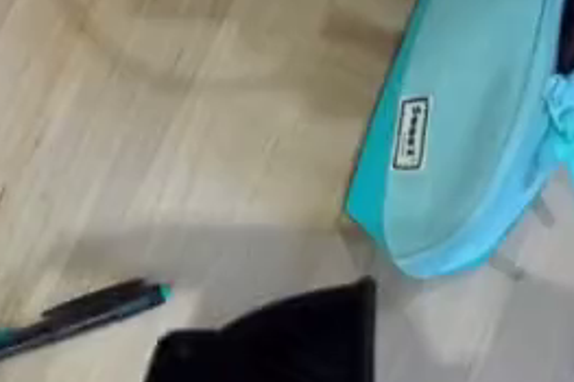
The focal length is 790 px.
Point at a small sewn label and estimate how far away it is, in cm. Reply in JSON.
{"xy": [411, 134], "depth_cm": 35.5}
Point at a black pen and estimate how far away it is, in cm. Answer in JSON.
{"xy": [114, 304], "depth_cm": 36.3}
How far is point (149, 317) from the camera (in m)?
0.37
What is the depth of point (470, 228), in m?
0.33
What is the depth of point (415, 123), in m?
0.35
